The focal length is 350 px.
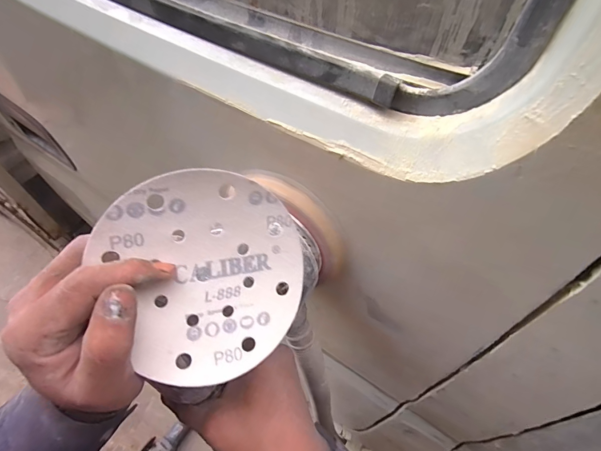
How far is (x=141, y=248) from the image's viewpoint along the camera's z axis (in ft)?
0.718

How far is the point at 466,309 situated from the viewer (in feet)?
0.964

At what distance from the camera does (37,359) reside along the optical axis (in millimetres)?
190

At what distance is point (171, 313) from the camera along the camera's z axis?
0.756 feet

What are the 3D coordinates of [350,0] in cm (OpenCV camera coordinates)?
(3.3, -14.8, 23.2)

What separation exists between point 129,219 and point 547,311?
28.5 cm

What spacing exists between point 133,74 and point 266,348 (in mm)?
284

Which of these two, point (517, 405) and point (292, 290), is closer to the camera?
point (292, 290)

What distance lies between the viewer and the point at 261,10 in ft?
0.876

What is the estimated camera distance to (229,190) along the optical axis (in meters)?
0.232

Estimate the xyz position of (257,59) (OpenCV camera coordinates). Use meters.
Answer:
(-0.035, -0.133, 0.278)

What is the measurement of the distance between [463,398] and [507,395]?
0.059 meters

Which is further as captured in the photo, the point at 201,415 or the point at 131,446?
the point at 131,446

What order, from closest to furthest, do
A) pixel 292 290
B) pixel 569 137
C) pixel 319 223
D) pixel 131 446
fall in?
pixel 569 137 → pixel 292 290 → pixel 319 223 → pixel 131 446

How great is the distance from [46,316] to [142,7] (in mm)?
269

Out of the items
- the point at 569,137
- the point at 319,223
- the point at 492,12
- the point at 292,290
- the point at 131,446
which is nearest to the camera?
the point at 569,137

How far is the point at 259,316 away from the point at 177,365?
63 mm

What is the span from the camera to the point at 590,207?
0.627 ft

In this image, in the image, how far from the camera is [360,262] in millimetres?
317

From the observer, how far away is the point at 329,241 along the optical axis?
1.036 ft

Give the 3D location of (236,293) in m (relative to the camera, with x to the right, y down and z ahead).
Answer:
(-0.046, 0.049, 0.247)

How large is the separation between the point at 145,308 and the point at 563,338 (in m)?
0.289

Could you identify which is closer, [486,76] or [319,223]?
[486,76]
